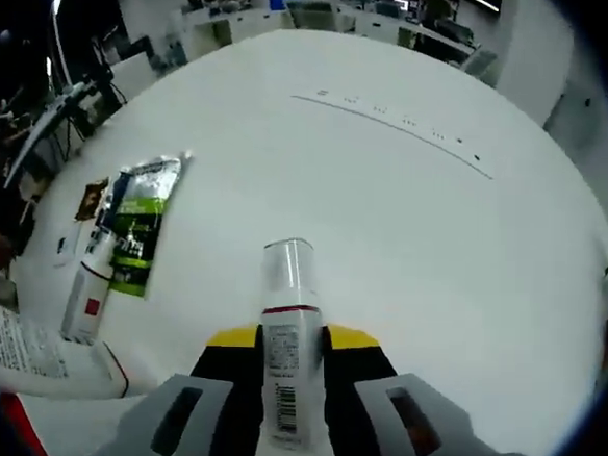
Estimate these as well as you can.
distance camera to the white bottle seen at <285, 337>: 9.7 cm
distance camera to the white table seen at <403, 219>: 16.9 cm
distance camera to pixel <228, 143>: 22.3 cm
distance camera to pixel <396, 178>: 19.1 cm
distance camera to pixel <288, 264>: 11.8 cm
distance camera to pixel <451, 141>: 22.7 cm
